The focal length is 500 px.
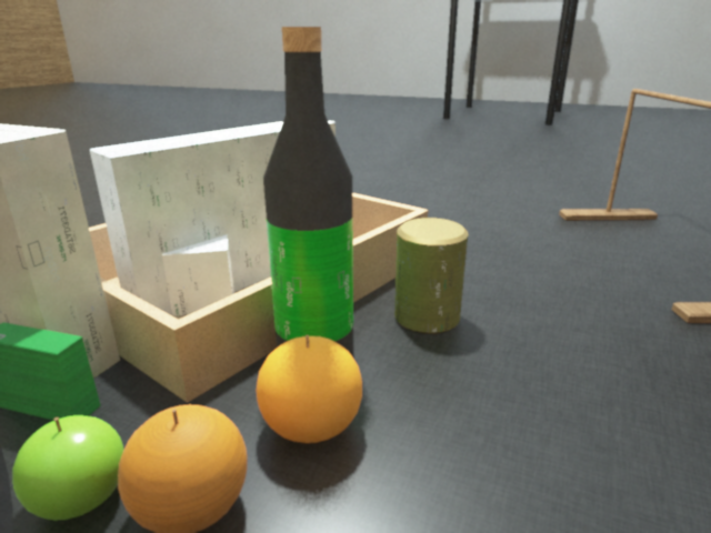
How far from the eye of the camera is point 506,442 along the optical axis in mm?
401

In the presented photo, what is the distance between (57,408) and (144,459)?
0.170 m

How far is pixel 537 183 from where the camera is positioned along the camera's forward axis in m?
1.102

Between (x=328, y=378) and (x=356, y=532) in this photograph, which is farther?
(x=328, y=378)

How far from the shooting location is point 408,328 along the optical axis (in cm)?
54.9

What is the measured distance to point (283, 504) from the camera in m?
0.348

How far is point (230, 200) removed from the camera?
0.589 meters

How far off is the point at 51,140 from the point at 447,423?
394 mm

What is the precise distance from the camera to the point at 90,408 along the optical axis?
43.0cm

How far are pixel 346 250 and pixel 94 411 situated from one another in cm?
25.8

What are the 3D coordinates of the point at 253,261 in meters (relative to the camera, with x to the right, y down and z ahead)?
(-0.129, -0.006, 0.640)

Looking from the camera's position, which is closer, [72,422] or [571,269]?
[72,422]

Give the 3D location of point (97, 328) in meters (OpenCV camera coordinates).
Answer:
(-0.242, 0.058, 0.472)

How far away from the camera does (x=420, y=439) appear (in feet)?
1.327

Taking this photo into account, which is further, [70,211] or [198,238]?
[198,238]

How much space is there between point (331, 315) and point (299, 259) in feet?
0.206

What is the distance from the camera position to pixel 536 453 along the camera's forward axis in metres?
0.390
